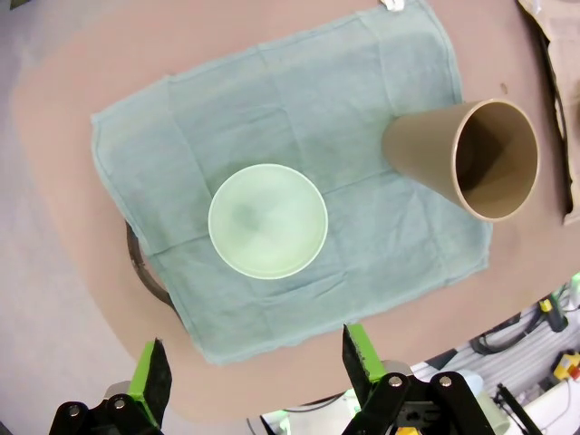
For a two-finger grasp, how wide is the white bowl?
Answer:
Something like 4.6 inches.
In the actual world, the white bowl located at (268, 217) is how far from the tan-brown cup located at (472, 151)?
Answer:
That's roughly 9.1 inches.
